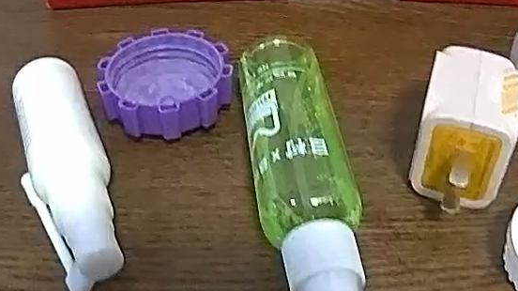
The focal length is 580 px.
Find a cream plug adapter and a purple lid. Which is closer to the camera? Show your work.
Cream plug adapter: at (467, 139), depth ≈ 17.9 cm
Purple lid: at (162, 83), depth ≈ 22.7 cm
Compare the depths: 17.9 < 22.7
Closer to the camera: cream plug adapter
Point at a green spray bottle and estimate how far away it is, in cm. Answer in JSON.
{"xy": [303, 176], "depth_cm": 17.2}
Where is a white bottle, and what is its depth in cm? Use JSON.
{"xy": [64, 167], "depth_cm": 18.1}
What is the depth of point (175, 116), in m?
0.208
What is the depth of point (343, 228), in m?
0.163
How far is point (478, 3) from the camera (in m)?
0.300
